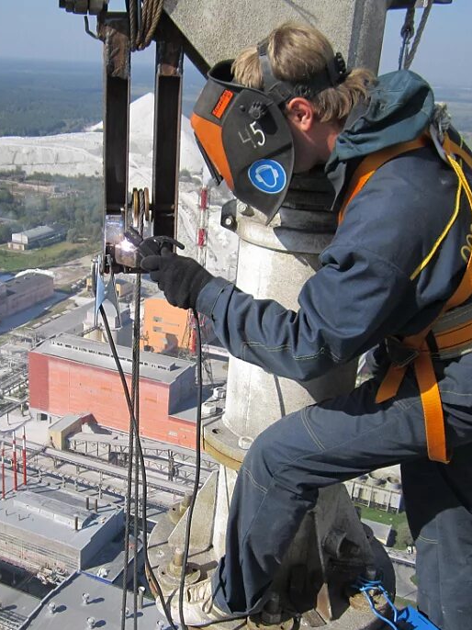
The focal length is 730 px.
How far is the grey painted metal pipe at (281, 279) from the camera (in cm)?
125.6
